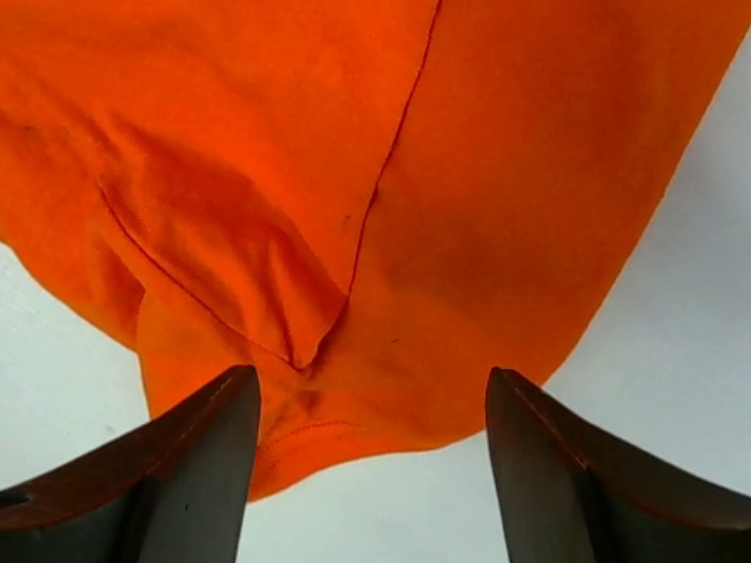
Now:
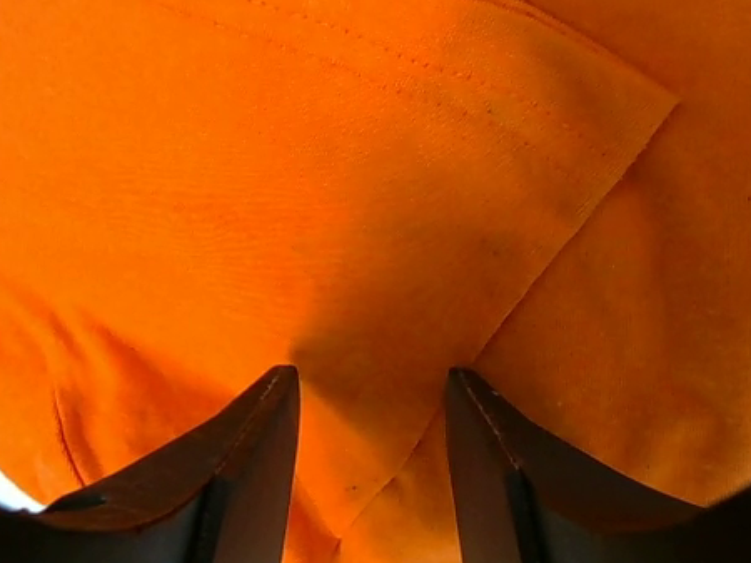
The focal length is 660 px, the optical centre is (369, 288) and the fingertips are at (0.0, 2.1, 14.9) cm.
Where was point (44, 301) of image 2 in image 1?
[84, 110]
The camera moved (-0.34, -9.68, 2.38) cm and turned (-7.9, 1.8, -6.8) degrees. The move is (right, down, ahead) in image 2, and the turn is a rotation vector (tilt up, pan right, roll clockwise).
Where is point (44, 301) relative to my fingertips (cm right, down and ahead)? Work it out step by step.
Same point in image 1: (84, 110)
Lens distortion: small
With the camera's turn undone = (84, 110) rotated by (7.9, -1.8, 6.8) degrees = (74, -32)
Disparity in y = -32 − 301 = -333 px
Pixels from centre = -32 − 288 = -320 px
Depth = (focal length × move down − pixels from centre × move ahead) ÷ disparity = (660 × (-9.68) − (-320) × 2.38) ÷ (-333) = (-6388.8 − (-761.6)) ÷ (-333) = -5627.2 ÷ (-333) = 16.9 cm
Right of the camera = (x − centre x) × depth ÷ focal length = (44 − 369) × 16.9 ÷ 660 = -8.3 cm
Down from the camera = (y − centre y) × depth ÷ focal length = (301 − 288) × 16.9 ÷ 660 = 0.3 cm
From the fingertips = (right, down, depth) − fingertips = (-8.3, 0.3, 16.9) − (0.0, 2.1, 14.9) = (-8.3, -1.8, 2.0) cm
Would closing now pinch that exact spot? no
